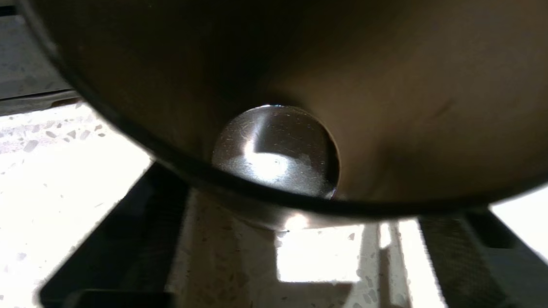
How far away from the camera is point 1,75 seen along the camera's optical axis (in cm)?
11.7

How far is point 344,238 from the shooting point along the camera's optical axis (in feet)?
0.44

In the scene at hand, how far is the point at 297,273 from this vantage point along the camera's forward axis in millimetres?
129

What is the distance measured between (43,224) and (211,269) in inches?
2.86

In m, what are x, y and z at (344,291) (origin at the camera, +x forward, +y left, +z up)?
(0.128, -0.029, -0.057)

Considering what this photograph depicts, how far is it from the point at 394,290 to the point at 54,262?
14.0cm

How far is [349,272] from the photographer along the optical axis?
0.13 meters

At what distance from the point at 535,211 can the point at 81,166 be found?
211mm

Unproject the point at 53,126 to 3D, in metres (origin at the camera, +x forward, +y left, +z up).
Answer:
(0.141, 0.101, 0.013)

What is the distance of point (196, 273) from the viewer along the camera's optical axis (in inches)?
4.93

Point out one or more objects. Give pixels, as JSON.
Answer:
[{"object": "cup", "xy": [301, 80]}]

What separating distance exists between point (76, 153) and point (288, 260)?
105 mm

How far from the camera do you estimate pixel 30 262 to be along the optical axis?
0.399ft

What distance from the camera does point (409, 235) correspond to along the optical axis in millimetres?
138

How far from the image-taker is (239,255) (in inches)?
5.08
